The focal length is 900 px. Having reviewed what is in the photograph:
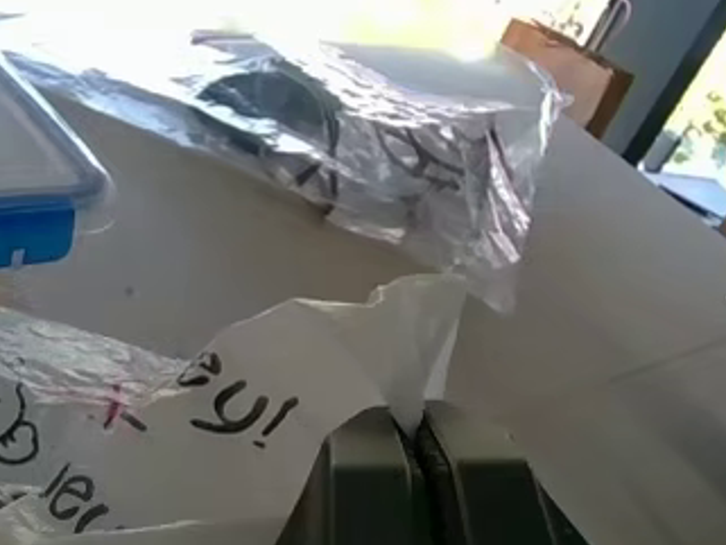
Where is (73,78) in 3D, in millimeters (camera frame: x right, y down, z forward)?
(-157, -105, 488)

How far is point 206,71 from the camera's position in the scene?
53.7cm

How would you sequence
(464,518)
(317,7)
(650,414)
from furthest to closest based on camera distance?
(317,7)
(650,414)
(464,518)

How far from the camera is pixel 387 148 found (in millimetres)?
521

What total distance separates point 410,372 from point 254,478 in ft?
0.084

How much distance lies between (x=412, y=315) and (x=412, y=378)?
0.039 feet

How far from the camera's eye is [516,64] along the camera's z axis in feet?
2.328

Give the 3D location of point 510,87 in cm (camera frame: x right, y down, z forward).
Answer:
(10.5, -13.2, 66.7)

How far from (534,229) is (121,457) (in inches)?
19.05

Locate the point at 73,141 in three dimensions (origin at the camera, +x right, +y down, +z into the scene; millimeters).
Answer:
(-108, -48, 333)

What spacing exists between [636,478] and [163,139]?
11.74 inches

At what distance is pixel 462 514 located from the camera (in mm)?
71

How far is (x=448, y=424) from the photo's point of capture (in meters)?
0.089

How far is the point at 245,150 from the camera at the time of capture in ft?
1.625

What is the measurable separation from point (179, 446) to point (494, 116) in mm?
485

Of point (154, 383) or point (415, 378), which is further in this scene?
point (154, 383)

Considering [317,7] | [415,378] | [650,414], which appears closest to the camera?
[415,378]

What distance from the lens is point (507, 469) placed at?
77 millimetres

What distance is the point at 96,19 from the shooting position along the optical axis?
1.828 ft

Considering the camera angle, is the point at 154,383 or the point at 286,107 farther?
the point at 286,107

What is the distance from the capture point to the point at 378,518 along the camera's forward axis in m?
0.070

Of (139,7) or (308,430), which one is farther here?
(139,7)

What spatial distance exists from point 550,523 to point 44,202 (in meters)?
0.251
